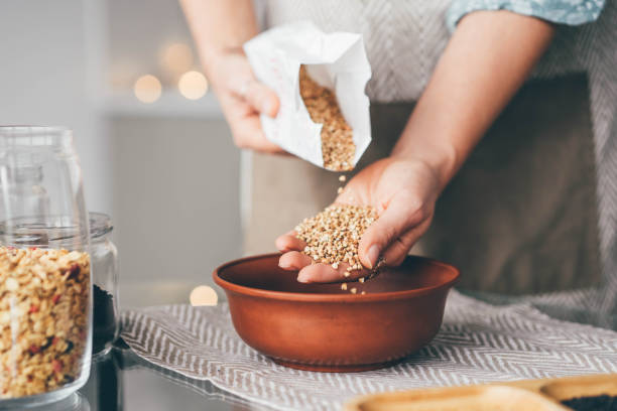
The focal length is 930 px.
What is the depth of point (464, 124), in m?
0.86
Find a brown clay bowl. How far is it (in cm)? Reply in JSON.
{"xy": [336, 312], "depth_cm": 63.8}
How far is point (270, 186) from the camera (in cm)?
109.3
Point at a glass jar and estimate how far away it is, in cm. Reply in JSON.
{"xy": [103, 284], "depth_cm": 71.1}
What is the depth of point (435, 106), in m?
0.87
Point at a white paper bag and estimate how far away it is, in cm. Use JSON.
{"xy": [325, 70], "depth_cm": 84.6}
